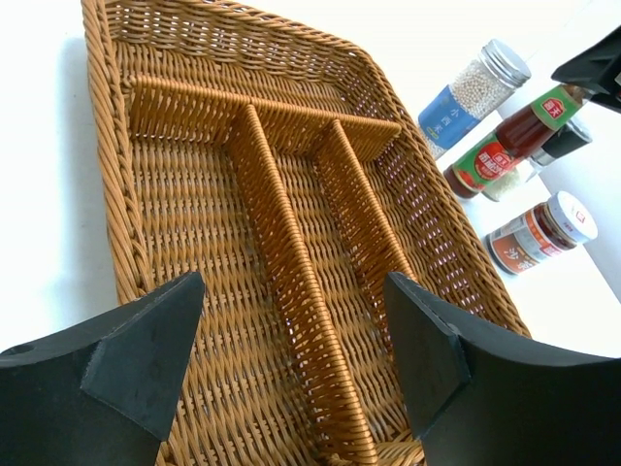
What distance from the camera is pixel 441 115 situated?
426 millimetres

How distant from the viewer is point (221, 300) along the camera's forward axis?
250mm

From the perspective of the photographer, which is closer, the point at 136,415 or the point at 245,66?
the point at 136,415

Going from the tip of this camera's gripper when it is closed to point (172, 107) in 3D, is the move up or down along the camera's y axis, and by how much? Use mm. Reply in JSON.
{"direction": "up", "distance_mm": 109}

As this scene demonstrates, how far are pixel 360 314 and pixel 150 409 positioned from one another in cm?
21.7

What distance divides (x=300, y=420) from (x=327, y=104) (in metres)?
0.327

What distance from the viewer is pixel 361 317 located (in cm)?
29.8

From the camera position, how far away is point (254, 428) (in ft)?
0.719

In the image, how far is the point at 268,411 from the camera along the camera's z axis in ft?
0.751

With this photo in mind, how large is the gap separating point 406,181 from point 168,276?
254 millimetres

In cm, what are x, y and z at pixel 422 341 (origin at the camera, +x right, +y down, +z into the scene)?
(3.1, 2.7, 9.8)

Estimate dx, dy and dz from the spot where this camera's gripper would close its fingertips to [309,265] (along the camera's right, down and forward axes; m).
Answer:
(0.008, 0.000, 0.082)

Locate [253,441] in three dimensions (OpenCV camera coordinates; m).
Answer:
(-0.029, 0.117, 0.217)

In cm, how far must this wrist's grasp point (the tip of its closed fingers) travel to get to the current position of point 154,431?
6.9

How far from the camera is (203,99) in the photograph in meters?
0.270

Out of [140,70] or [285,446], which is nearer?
[285,446]

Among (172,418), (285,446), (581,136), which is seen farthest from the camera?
(581,136)

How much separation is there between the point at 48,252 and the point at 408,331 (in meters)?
0.213

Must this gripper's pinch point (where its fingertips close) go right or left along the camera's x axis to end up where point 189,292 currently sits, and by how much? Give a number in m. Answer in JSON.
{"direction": "left", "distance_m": 0.036}

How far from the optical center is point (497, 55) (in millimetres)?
375

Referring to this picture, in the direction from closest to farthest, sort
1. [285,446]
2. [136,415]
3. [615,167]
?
1. [136,415]
2. [285,446]
3. [615,167]

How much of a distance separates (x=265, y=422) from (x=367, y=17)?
0.610m

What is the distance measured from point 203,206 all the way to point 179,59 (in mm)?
161

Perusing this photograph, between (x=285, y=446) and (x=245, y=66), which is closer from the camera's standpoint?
(x=285, y=446)

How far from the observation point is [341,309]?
0.963ft

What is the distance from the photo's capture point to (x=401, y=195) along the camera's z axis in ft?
1.282

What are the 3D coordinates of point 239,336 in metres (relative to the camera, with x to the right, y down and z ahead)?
(-0.042, 0.063, 0.245)
